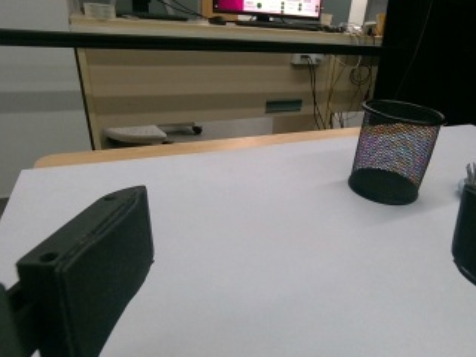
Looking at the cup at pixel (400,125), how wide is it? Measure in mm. roughly 77 mm
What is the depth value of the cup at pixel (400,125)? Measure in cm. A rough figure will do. 32 cm, roughly.
